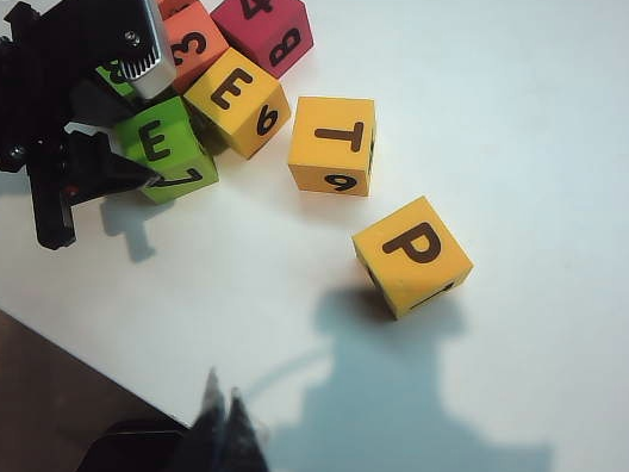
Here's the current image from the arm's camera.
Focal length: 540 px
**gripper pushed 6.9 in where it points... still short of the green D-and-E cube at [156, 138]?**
Yes.

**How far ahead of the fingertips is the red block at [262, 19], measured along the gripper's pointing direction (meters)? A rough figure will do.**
Around 0.34 m.

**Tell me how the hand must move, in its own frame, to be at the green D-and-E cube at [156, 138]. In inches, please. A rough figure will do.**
Left 3 in, then down 3 in, then forward 11 in.

